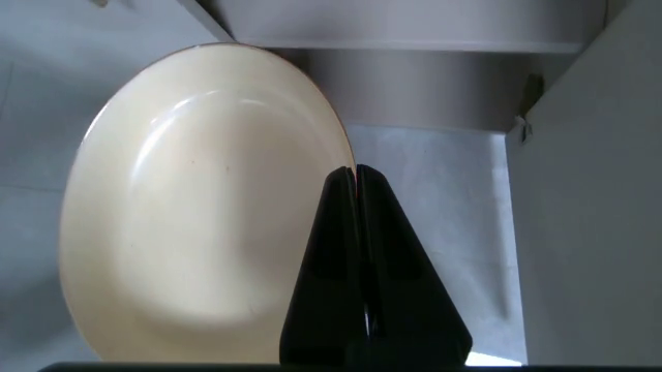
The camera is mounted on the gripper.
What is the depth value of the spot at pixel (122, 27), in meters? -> About 0.377 meters.
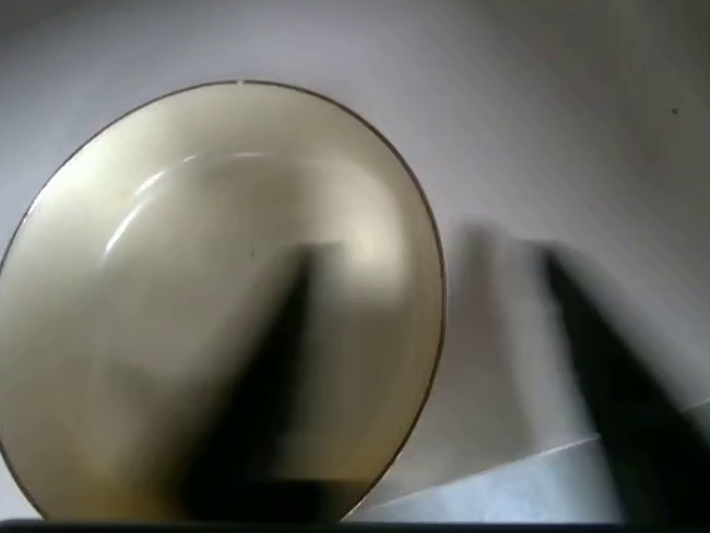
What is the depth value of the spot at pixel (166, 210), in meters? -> About 0.157 meters.
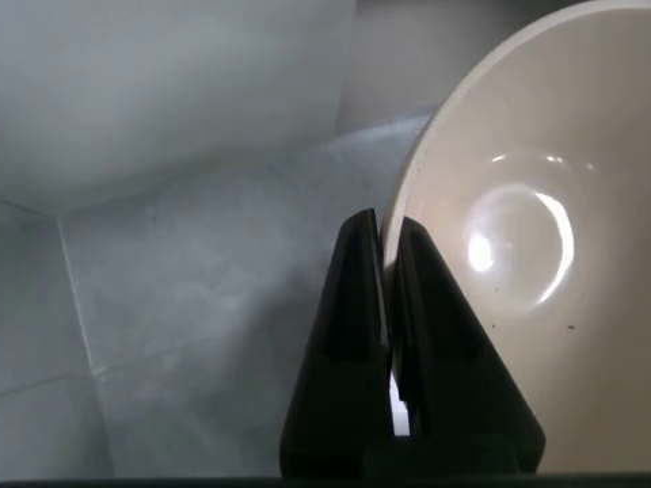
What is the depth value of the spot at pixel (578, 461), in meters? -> About 0.133 meters.
